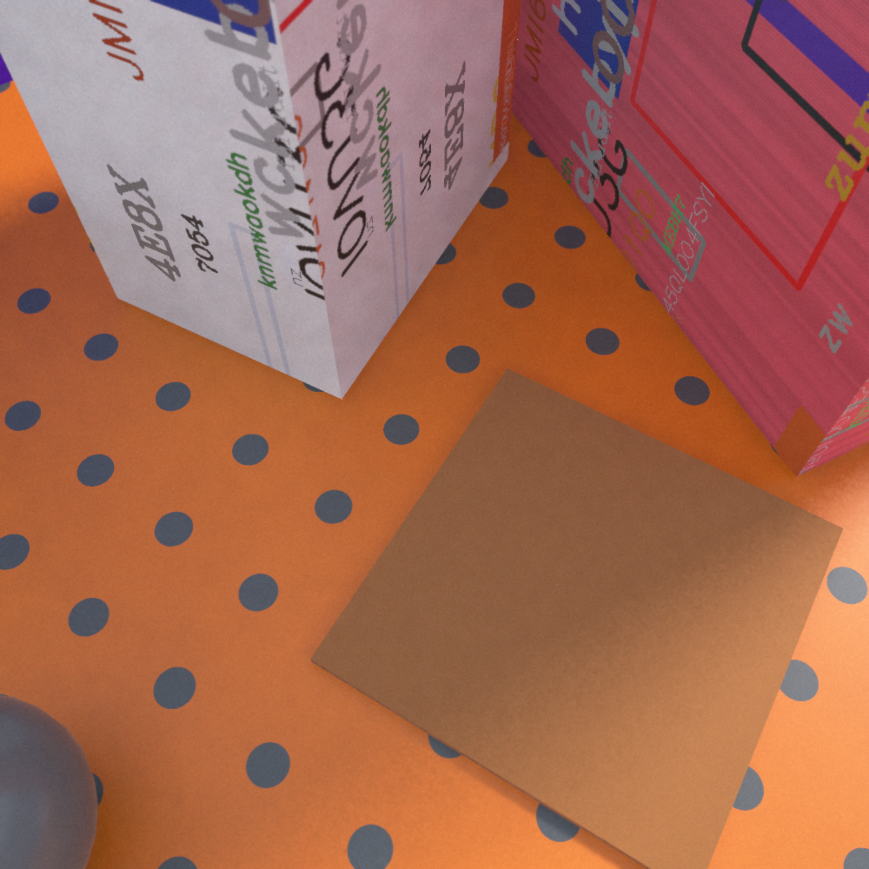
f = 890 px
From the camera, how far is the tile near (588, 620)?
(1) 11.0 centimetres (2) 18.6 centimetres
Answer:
(2)
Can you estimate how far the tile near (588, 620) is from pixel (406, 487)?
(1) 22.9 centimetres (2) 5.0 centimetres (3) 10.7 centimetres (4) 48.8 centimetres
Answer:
(2)
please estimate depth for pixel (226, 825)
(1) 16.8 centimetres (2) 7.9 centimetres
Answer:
(1)
